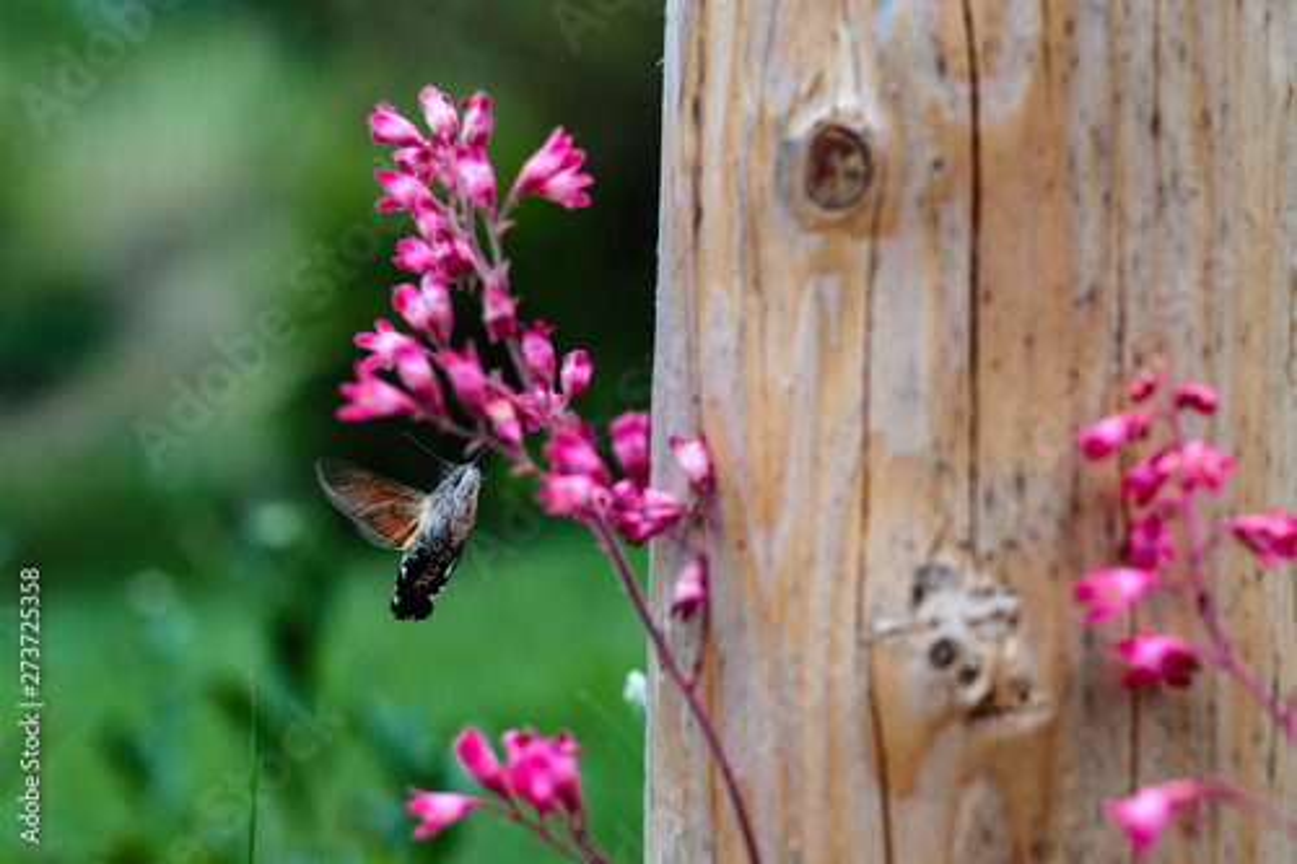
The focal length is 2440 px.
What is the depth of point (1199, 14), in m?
0.40
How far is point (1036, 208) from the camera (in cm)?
39.0
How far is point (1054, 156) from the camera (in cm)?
39.0
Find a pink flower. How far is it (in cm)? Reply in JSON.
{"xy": [1155, 813], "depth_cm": 36.7}
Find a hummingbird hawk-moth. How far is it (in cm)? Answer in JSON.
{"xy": [408, 525], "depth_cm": 52.0}
